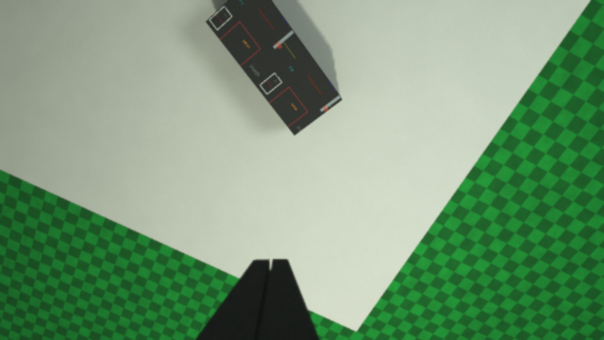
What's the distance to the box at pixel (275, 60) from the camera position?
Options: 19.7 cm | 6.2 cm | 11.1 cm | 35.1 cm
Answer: 35.1 cm
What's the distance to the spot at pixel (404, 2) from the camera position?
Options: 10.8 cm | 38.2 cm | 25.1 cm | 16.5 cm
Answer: 38.2 cm
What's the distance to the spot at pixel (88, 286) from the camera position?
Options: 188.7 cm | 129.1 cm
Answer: 129.1 cm
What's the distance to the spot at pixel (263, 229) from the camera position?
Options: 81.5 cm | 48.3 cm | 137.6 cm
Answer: 48.3 cm
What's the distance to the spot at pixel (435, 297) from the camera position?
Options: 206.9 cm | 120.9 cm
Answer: 120.9 cm
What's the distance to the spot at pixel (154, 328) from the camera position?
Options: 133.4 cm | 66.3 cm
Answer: 133.4 cm
